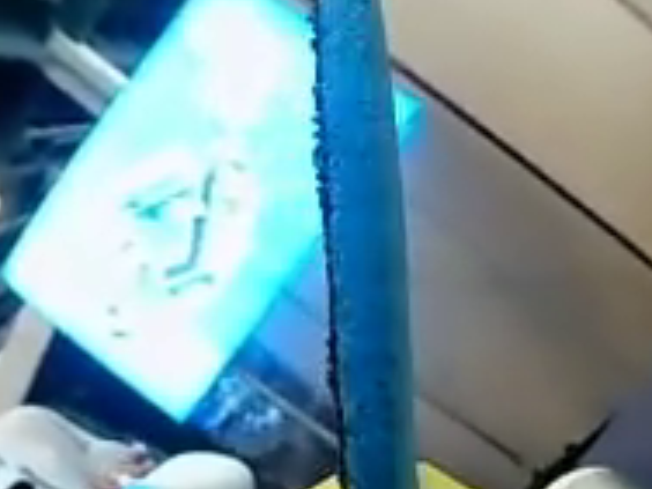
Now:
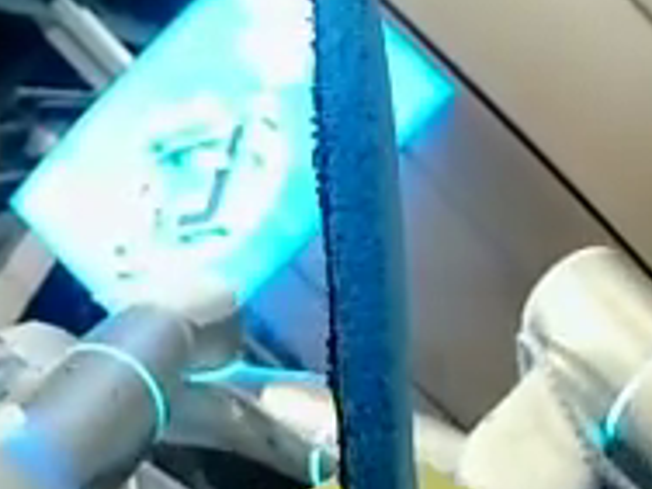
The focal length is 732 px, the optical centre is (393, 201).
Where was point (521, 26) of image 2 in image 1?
[488, 25]
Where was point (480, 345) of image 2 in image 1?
[472, 351]
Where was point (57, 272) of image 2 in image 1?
[63, 324]
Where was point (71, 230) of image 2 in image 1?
[62, 297]
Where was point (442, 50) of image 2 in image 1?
[404, 63]
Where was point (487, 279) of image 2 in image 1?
[472, 285]
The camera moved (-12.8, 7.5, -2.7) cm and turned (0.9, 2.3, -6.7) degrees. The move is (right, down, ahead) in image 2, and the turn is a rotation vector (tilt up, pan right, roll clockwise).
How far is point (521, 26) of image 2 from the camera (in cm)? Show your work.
Match in image 1: (488, 25)
Lens distortion: small
Corrected for the turn = (488, 25) rotated by (-0.9, -2.3, 6.7) degrees = (477, 48)
Parallax in x = 477 - 521 = -44 px
Pixels from centre = 477 - 393 = 84 px
Depth = (focal length × move right - pixels from centre × move ahead) / parallax = (732 × (-12.8) - 84 × (-2.7)) / (-44) = (-9369.6 - (-226.8)) / (-44) = -9142.8 / (-44) = 207.8 cm
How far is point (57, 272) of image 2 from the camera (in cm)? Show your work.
Match in image 1: (63, 324)
Lens distortion: too large to triangulate
Depth by eye ≈ 221.0 cm
